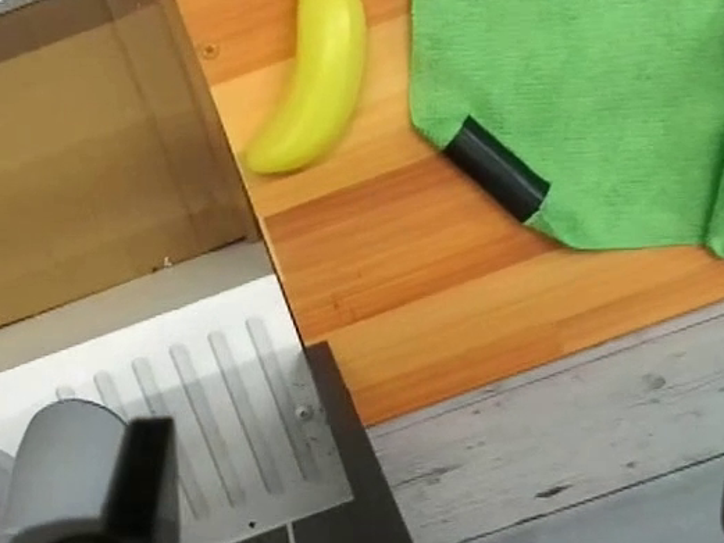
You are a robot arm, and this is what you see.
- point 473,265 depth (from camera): 448 mm
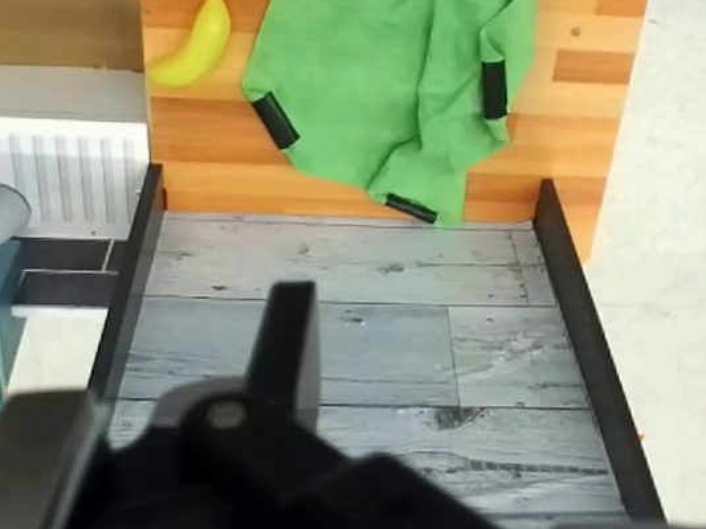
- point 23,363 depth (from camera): 808 mm
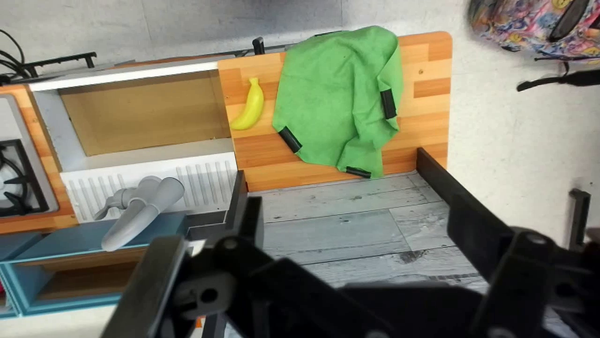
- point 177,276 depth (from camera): 97 mm
